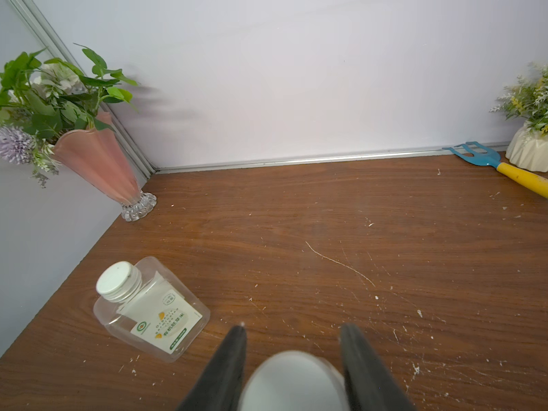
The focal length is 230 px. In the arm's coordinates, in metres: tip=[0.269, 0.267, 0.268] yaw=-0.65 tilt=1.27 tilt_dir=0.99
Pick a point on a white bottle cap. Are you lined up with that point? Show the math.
White bottle cap: at (120, 280)
Where the gripper would land if lowered straight down: (286, 341)
Gap right in the picture ≈ -0.209 m
Gap up in the picture ≈ 0.097 m
Picture right, in the arm's axes = (cos(yaw), sin(yaw)) = (cos(-0.65), sin(-0.65)) = (0.796, -0.605)
Picture up, in the arm's axes = (-sin(yaw), cos(yaw)) = (0.605, 0.796)
Move = gap right * picture right + gap up * picture up = -0.209 * (0.796, -0.605) + 0.097 * (0.605, 0.796) = (-0.108, 0.204) m
Goal = tip + move = (0.269, 0.267) + (-0.108, 0.204) = (0.161, 0.471) m
Length of the move = sqrt((-0.108)^2 + 0.204^2) = 0.231 m
Lined up (within 0.02 m)? 0.231 >= 0.02, so no
